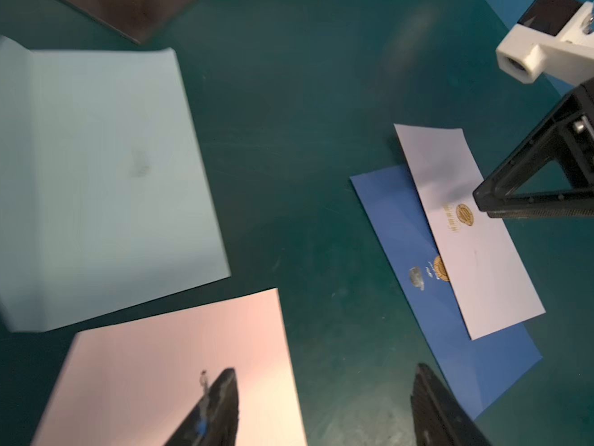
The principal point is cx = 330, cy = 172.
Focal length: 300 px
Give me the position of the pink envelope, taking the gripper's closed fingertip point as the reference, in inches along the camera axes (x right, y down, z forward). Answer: (-4.7, 2.3, 3.4)
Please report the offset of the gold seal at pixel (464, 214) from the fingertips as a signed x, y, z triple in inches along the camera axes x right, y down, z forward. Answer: (5.9, -1.4, 9.1)
